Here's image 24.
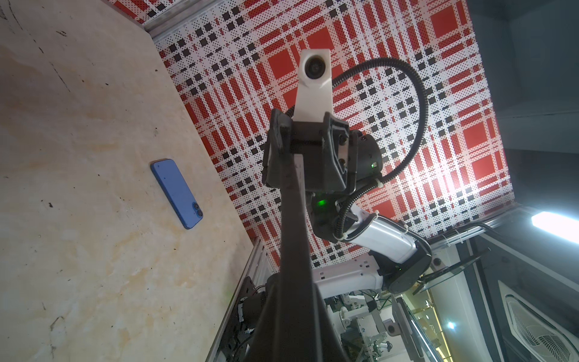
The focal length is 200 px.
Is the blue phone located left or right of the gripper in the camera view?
left
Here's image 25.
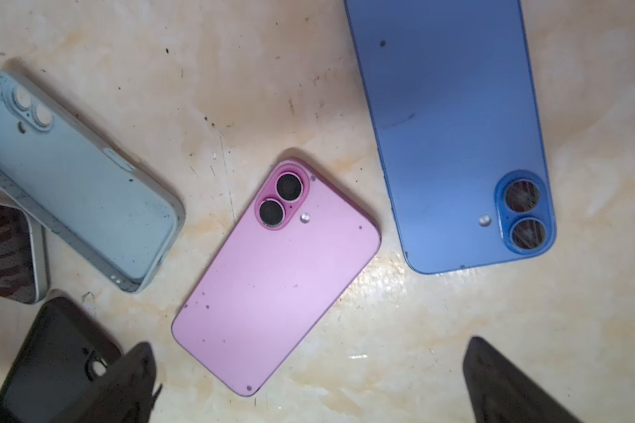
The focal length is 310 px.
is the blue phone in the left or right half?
right
